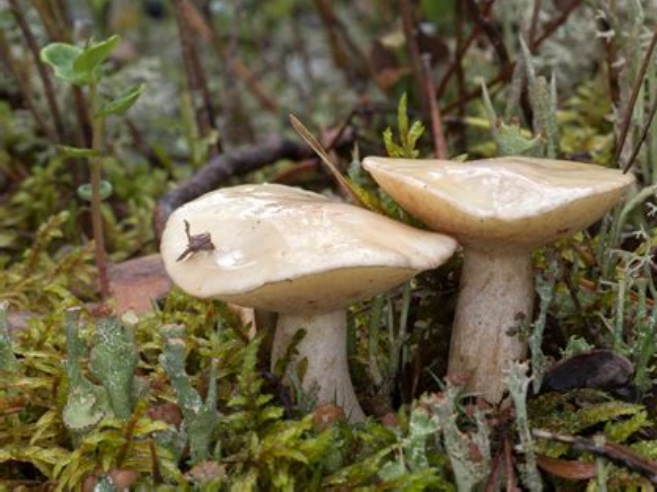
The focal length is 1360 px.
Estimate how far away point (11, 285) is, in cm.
40.4
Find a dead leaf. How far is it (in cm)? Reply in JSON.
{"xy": [590, 371], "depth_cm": 31.4}
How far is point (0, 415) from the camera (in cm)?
31.6
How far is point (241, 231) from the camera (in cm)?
28.9
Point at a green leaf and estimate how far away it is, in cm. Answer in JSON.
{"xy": [63, 62], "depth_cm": 34.9}
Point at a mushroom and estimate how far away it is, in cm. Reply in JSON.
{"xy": [296, 266], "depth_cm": 27.1}
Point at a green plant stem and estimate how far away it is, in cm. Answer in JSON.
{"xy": [98, 189], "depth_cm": 37.5}
